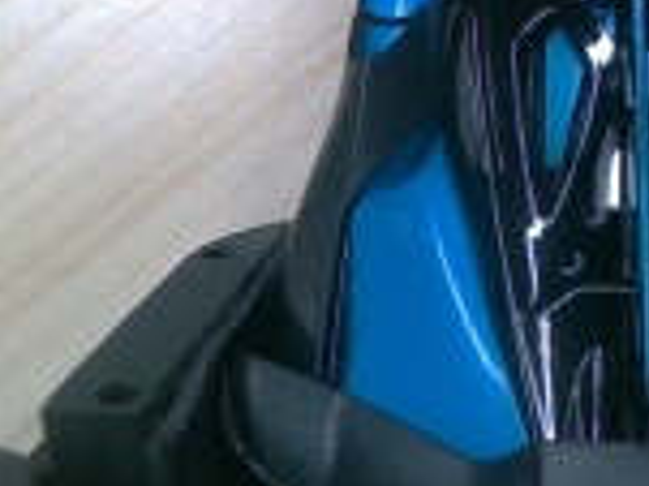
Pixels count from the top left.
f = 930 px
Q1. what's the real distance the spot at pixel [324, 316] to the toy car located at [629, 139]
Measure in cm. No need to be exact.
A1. Best guess: 3 cm.

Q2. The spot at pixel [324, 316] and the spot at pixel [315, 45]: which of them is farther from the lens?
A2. That's the spot at pixel [315, 45].

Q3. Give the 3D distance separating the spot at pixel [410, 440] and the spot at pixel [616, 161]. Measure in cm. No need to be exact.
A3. The distance is about 3 cm.

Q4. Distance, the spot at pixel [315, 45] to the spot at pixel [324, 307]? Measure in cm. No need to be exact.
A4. Just about 7 cm.

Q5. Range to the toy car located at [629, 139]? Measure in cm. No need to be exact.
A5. Looks like 7 cm.

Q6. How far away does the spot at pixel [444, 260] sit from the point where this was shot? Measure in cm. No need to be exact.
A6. The depth is 8 cm.

